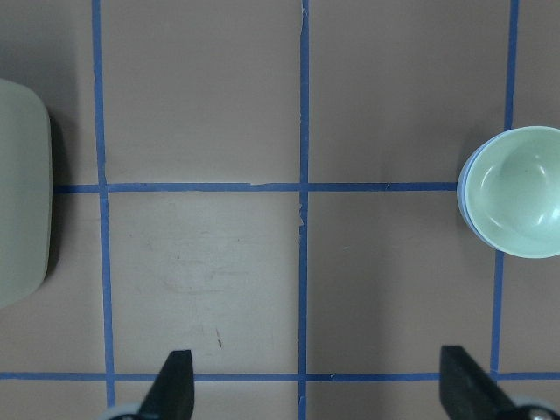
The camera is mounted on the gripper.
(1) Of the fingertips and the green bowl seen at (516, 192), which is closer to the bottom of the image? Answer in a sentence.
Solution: The fingertips are closer to the bottom edge than the green bowl seen at (516, 192).
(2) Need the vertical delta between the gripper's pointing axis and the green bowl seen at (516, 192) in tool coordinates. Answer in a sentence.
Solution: The up/down offset of the green bowl seen at (516, 192) from the tool axis, in the gripper's own frame, is 0.043m up.
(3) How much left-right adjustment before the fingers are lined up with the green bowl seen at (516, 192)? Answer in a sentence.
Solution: The TCP must translate sideways to align with the green bowl seen at (516, 192), by 0.261m to the right.
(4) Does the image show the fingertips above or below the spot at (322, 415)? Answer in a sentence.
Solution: The fingertips appear above the spot at (322, 415) in the image.
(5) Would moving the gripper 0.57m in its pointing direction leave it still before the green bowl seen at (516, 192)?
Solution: no
